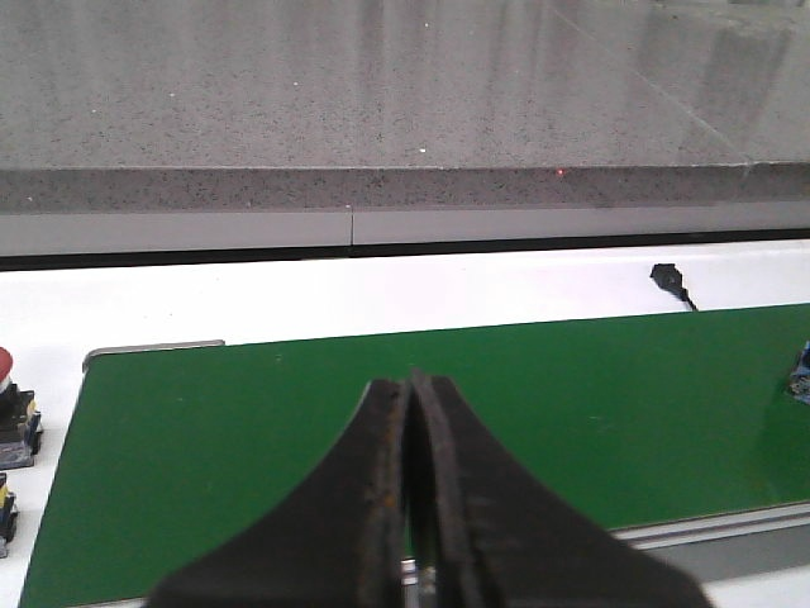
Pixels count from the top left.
Prompt: If a tracker's offset is estimated x minus true x (rightward positive), and it put the estimate on the red cap at 6,360 when the truth was the green conveyor belt at 653,418, is the offset negative or positive?
a. negative
b. positive
Response: a

Prompt: If this photo were flipped left-to-right, on which side would the green conveyor belt at 653,418 appear, left or right?
a. left
b. right
Response: a

